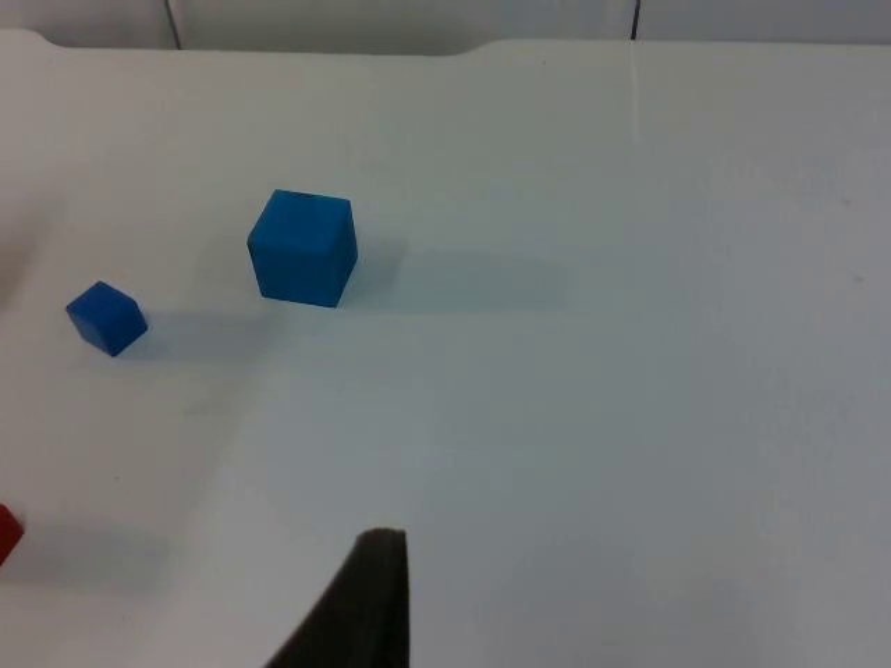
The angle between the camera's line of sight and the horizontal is 48°.
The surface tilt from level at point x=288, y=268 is 87°.
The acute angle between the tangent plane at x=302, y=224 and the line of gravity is 89°.
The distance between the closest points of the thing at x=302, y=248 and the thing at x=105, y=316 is 6.9 centimeters.
